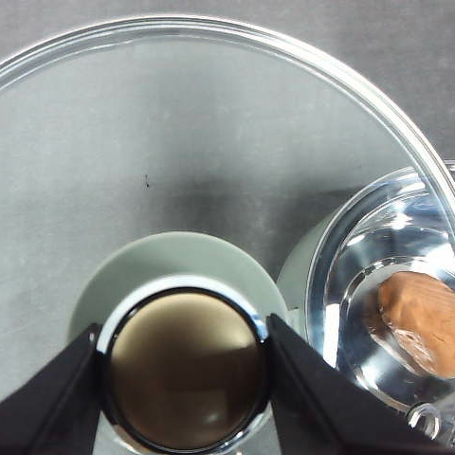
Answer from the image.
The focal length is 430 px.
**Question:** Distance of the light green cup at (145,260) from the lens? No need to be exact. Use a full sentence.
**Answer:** Relative to the camera, the light green cup at (145,260) sits at a depth of 125 millimetres.

